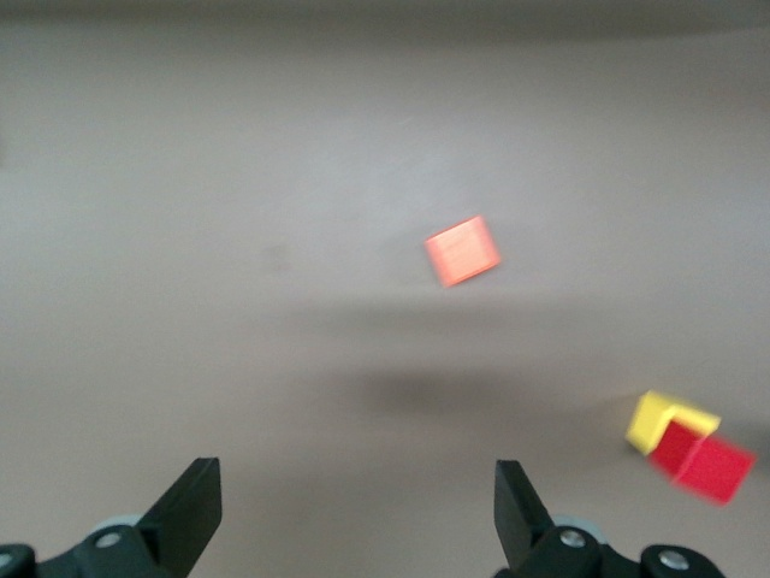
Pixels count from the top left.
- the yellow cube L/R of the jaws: right
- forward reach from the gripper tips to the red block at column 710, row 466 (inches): 8.7
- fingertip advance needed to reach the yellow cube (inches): 11.5
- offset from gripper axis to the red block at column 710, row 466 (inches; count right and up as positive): 11.2, -4.1
